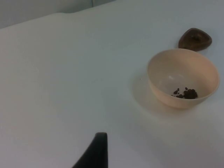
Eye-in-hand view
### What's the actual width across the bowl @ (183, 77)? Roughly is fine.
~14 centimeters

### Estimate how far from the lens the bowl @ (183, 77) is. Roughly is fine.
~51 centimeters

